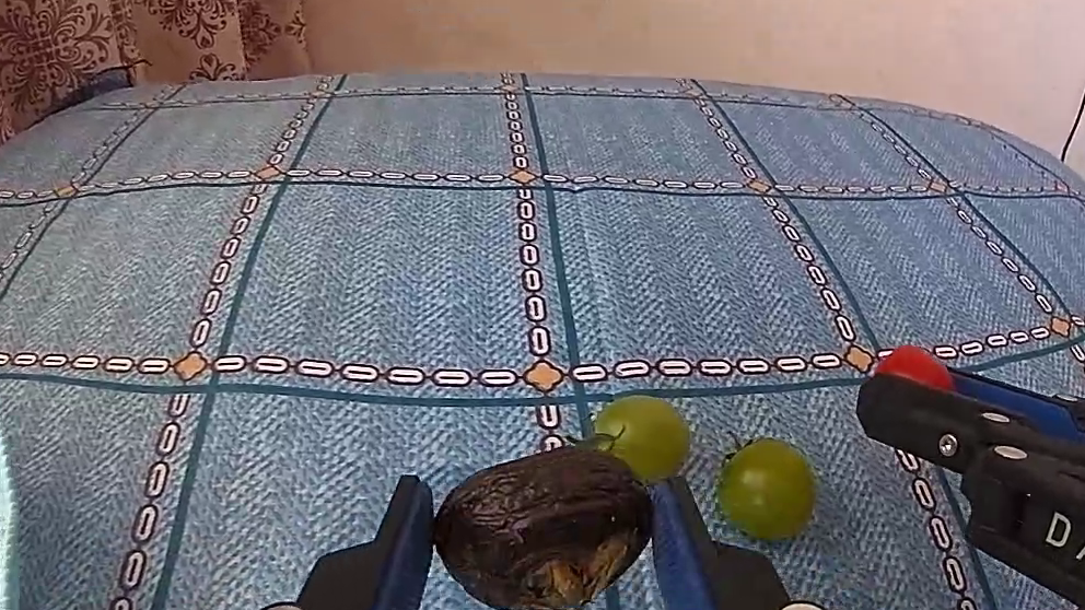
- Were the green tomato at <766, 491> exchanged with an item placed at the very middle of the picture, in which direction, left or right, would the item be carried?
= right
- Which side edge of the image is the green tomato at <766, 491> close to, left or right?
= right
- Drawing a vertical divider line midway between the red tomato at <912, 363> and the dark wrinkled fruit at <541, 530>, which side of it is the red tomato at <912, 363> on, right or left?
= right
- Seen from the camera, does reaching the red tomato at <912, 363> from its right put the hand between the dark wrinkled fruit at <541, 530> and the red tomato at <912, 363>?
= no
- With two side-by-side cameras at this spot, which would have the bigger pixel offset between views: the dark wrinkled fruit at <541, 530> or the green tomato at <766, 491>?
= the dark wrinkled fruit
